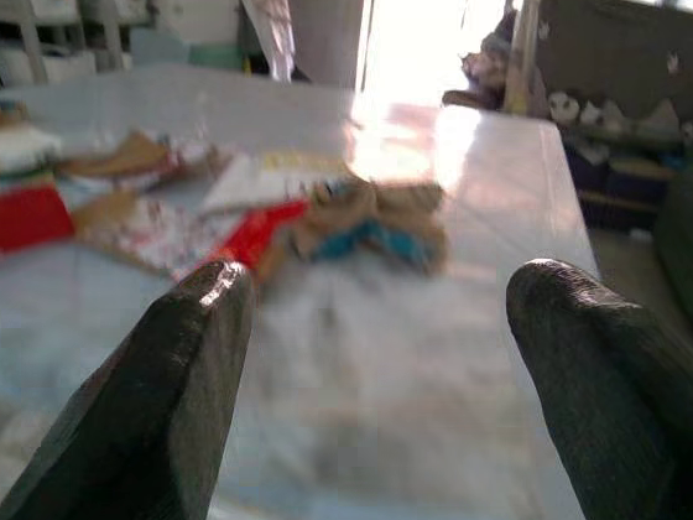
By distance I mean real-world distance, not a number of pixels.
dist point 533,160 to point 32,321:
57.2 cm
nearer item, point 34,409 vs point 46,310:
point 34,409
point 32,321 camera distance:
26.7 cm
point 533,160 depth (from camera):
63.8 cm
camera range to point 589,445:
7.4 cm
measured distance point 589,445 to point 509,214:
41.2 cm
